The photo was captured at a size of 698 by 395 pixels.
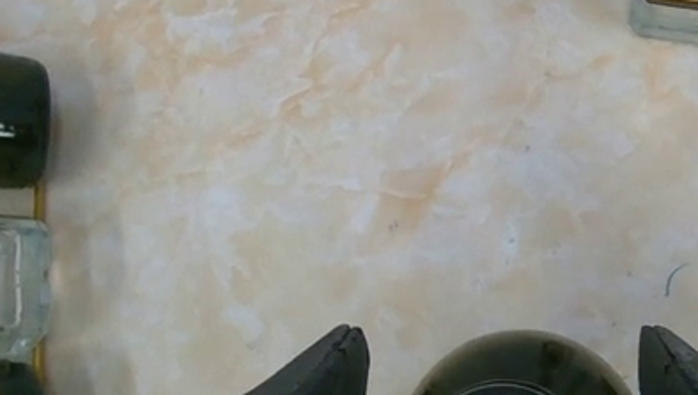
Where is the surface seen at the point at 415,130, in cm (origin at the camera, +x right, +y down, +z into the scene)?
(3.9, -3.9, 44.6)

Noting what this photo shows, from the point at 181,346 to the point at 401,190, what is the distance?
147 mm

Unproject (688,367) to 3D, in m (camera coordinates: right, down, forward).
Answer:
(0.050, 0.025, 0.105)

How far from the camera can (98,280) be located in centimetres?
46.4

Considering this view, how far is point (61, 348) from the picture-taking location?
0.457m

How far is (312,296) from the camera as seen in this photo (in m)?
0.430

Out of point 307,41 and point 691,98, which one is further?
point 307,41

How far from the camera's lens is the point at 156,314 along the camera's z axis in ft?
1.474

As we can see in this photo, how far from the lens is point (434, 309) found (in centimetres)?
41.1

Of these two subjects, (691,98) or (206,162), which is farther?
(206,162)

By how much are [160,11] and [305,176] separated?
0.483 feet

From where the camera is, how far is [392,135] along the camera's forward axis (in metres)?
0.448

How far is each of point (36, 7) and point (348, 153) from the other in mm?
228

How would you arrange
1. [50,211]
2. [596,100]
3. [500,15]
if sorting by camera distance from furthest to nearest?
1. [50,211]
2. [500,15]
3. [596,100]

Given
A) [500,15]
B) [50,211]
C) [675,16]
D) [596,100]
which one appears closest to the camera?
[675,16]

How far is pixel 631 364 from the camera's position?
37.6cm

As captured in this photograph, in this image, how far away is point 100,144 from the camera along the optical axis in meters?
0.491

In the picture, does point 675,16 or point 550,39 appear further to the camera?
point 550,39

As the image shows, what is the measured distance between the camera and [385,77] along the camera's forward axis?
0.460 meters

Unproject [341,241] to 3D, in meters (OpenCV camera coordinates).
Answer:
(-0.003, 0.025, 0.436)

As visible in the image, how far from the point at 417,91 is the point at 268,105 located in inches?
3.48

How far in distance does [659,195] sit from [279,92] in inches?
9.03

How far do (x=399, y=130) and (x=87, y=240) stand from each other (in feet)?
0.621
